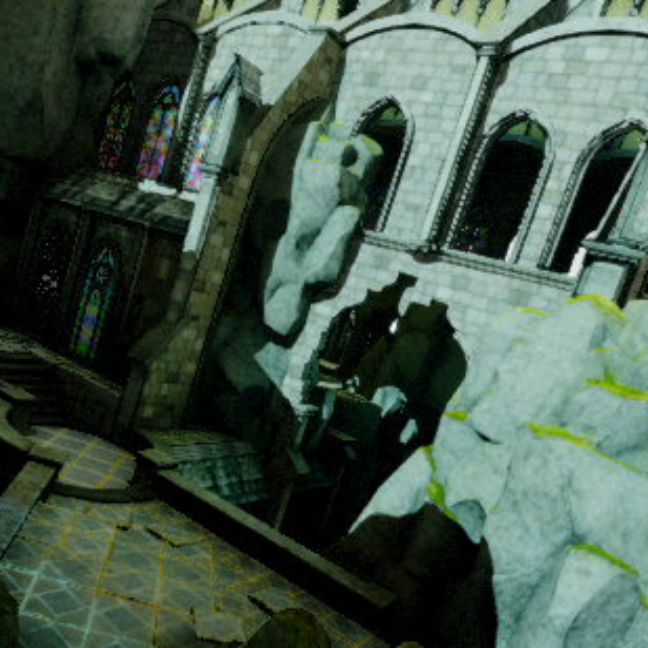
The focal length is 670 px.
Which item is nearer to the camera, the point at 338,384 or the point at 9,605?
the point at 9,605

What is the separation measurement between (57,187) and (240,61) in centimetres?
1032

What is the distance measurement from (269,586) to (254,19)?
70.8 feet

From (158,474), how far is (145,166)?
37.3 m

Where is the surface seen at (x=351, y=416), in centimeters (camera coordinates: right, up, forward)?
(113, -457, 3336)

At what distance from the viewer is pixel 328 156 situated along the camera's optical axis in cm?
2408

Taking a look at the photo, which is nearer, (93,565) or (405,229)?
(93,565)

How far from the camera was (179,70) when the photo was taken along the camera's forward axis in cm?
2891

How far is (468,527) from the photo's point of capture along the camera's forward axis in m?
15.7

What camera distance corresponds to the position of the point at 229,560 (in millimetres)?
16007

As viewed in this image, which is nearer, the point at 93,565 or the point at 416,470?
the point at 93,565

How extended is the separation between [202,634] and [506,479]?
6.90 meters

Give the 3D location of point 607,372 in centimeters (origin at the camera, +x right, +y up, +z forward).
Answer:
(557, -104, 1502)

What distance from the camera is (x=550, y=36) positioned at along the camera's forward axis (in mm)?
22094

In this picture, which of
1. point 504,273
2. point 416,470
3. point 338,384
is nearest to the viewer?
point 416,470

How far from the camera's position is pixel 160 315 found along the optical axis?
22.2 metres

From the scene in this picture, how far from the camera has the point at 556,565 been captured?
13.1 m

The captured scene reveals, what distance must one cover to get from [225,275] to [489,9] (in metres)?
19.5

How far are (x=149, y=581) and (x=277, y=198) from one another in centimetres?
1450

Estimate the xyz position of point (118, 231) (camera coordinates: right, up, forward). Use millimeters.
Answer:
(-7743, 3448, 24402)

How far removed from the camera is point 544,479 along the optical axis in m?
13.6

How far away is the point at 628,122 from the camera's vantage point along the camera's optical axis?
2091 centimetres

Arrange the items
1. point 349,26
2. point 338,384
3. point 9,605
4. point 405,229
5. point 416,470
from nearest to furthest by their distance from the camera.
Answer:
1. point 9,605
2. point 416,470
3. point 405,229
4. point 349,26
5. point 338,384
